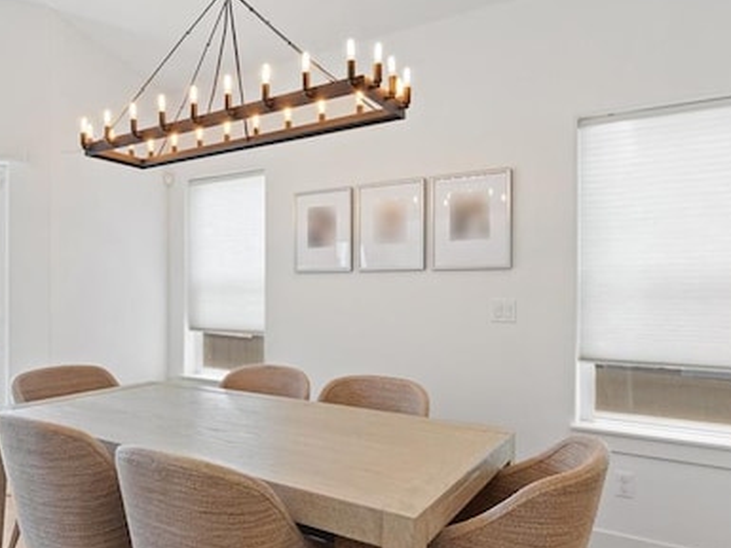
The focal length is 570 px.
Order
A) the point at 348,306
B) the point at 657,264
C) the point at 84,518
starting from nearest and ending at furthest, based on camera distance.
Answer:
the point at 84,518
the point at 657,264
the point at 348,306

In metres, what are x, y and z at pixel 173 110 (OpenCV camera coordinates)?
(-1.54, -1.30, 4.38)

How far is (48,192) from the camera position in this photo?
3503 mm

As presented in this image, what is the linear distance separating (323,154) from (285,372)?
1.49 metres

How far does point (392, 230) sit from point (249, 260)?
3.81 ft

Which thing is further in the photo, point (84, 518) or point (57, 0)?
point (57, 0)

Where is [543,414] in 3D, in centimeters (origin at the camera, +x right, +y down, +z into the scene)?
(89, 73, 308)

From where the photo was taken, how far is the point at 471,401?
323 centimetres

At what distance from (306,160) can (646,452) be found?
2473mm

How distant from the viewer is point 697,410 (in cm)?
291

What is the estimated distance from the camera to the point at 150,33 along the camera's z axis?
3651mm

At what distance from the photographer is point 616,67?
2992 millimetres

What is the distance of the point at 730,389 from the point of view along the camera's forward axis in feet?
9.36

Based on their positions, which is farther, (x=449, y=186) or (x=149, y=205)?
(x=149, y=205)

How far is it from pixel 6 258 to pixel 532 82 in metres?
3.29

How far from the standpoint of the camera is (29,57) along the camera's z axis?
3466 mm

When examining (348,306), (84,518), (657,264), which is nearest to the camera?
(84,518)

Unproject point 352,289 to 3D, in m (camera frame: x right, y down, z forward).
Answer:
(-0.10, 0.10, 3.58)

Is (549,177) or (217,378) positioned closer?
(549,177)

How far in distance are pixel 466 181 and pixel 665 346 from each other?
125 cm

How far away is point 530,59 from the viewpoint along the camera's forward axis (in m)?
3.17

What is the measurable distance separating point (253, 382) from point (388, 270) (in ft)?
3.53

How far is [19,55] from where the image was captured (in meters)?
3.44
